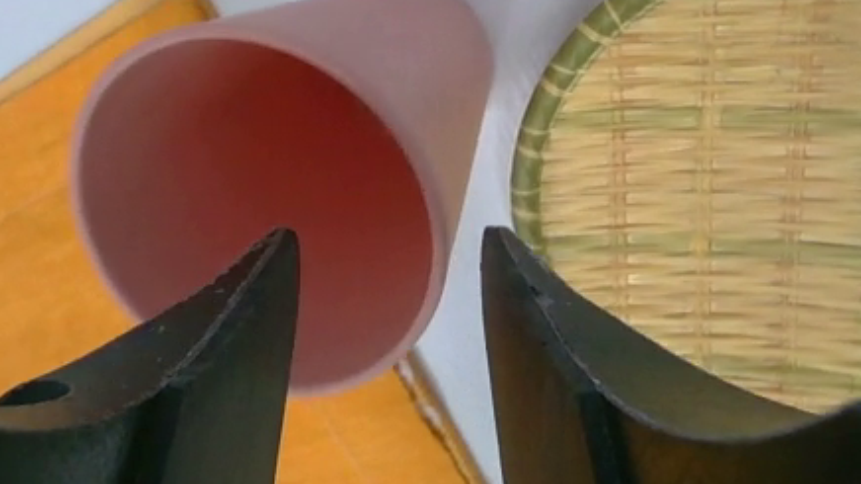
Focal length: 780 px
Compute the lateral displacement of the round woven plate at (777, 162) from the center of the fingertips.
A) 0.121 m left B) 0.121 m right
B

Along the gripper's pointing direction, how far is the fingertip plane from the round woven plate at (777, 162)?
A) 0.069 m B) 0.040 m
A

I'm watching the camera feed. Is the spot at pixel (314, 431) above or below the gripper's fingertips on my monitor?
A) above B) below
B

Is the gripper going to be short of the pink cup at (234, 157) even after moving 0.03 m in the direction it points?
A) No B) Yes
B

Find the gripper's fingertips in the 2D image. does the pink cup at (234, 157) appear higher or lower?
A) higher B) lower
A

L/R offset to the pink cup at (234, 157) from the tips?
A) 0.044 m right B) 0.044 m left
B

